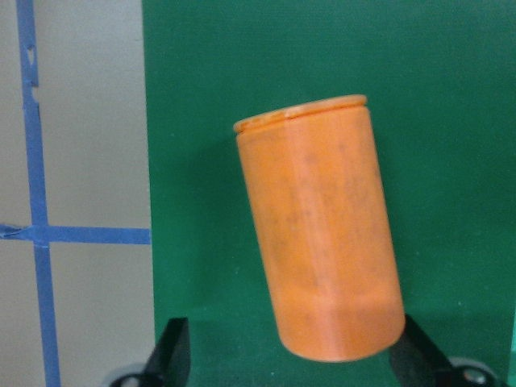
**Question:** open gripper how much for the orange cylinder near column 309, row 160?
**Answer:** ~4.4 cm

